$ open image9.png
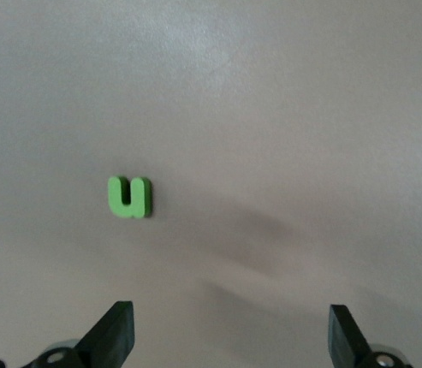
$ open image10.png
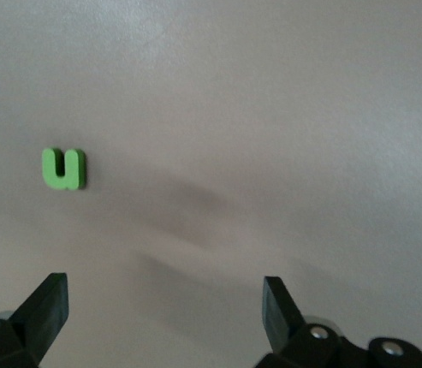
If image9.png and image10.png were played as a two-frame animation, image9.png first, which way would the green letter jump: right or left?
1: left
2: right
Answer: 1
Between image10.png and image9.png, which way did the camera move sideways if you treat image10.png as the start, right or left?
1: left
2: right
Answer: 1
